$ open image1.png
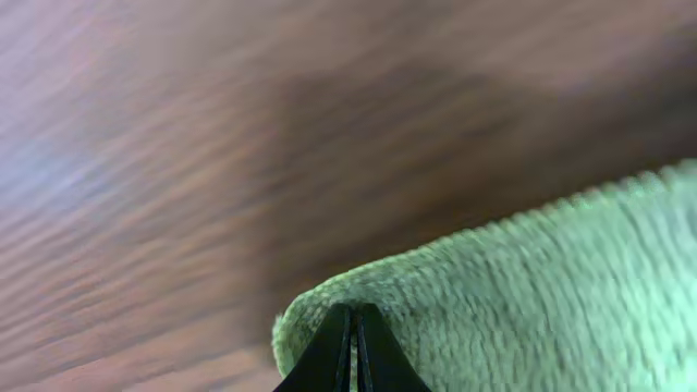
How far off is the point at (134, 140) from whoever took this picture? Close to 11.5 cm.
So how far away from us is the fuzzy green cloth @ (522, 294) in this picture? It's about 8.9 cm away.
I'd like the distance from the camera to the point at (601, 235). 8.2 cm or so.
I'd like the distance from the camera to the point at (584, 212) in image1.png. I'd say 8.3 cm.
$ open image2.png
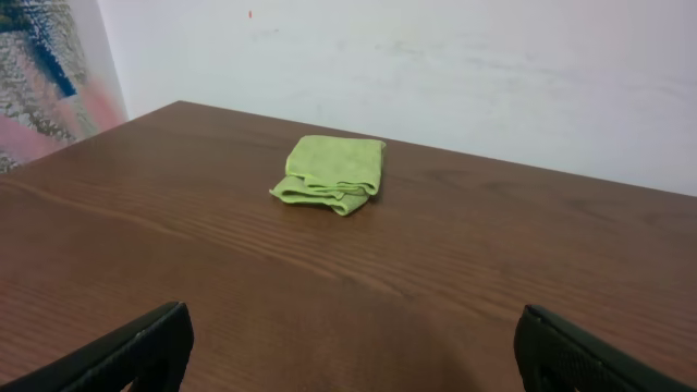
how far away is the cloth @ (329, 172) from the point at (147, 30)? That's roughly 57.7 cm.
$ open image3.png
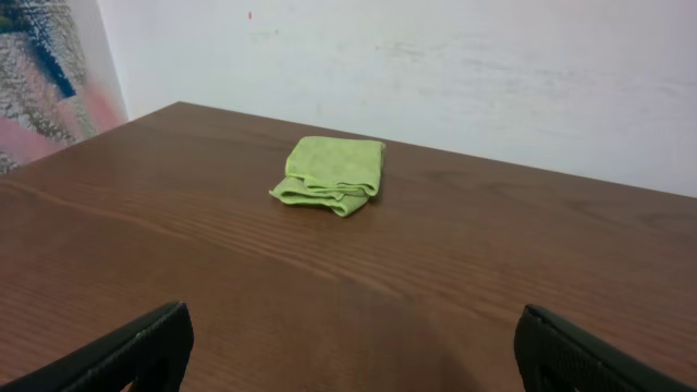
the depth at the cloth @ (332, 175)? Roughly 44.2 cm from the viewpoint.
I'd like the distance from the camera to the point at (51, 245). About 34.9 cm from the camera.
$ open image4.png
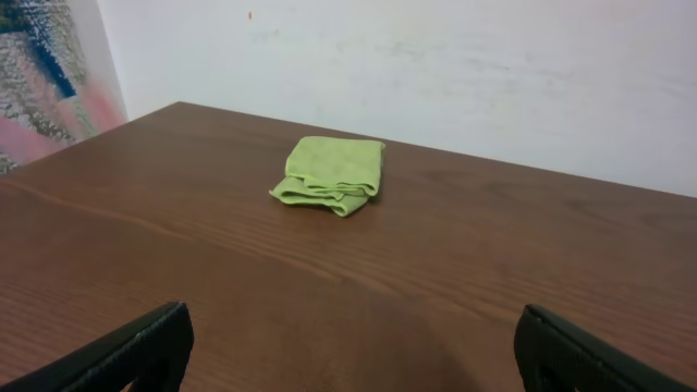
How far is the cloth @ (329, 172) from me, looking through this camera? It's about 44.6 cm away.
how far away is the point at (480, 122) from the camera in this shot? It's 60.5 cm away.
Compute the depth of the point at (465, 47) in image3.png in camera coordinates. 56.3 cm, roughly.
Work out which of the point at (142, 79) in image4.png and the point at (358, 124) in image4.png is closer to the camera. The point at (358, 124) in image4.png.
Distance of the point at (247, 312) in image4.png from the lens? The point at (247, 312) in image4.png sits about 30.0 cm away.
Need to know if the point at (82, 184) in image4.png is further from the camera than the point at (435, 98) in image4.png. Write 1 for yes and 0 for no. 0
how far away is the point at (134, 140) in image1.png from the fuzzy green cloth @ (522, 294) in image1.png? They're about 12.4 cm apart.
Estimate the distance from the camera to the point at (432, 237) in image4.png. Maybe 40.4 cm.
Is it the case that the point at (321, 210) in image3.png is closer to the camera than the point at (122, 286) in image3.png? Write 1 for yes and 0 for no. 0
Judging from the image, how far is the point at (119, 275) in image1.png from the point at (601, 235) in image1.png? Somewhere around 14.2 cm.
